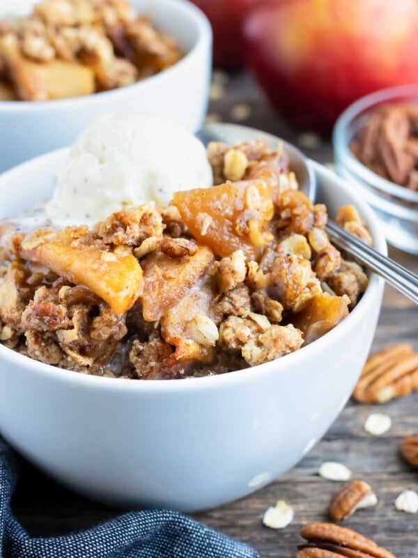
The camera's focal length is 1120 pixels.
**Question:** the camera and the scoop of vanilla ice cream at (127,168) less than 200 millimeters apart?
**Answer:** no

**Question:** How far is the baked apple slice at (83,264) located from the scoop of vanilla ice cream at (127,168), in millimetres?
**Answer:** Looks like 50 millimeters.

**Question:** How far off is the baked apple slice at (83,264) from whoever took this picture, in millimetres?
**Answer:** Approximately 319 millimeters.

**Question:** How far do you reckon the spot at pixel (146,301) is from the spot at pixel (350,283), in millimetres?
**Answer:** It's about 63 millimeters.

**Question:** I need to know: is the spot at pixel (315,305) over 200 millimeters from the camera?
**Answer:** yes

